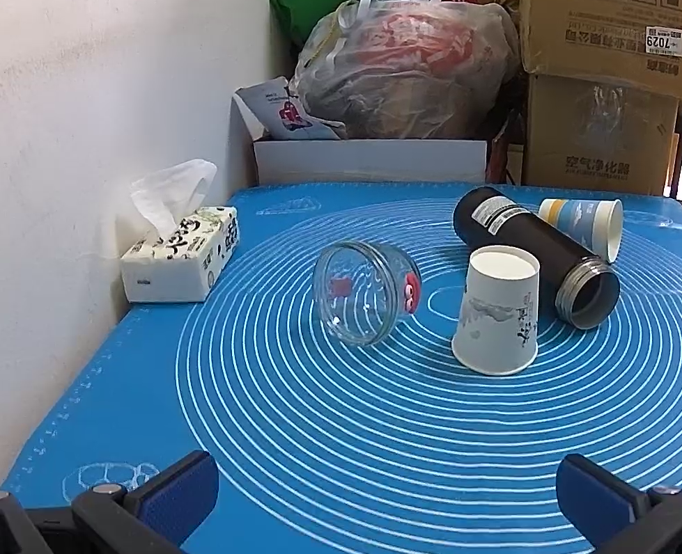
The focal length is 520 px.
How far back from the lens is the spot at [311, 191]? Reply in plain English. Answer: The spot at [311, 191] appears at a camera distance of 76.6 cm.
What's the camera's distance to the spot at [38, 355]? Reply in plain English. Answer: Looking through the camera, the spot at [38, 355] is about 38.2 cm away.
Distance of the spot at [579, 442] from the lens? Reply in plain English. Answer: Along the camera's viewing axis, the spot at [579, 442] is 29.9 cm out.
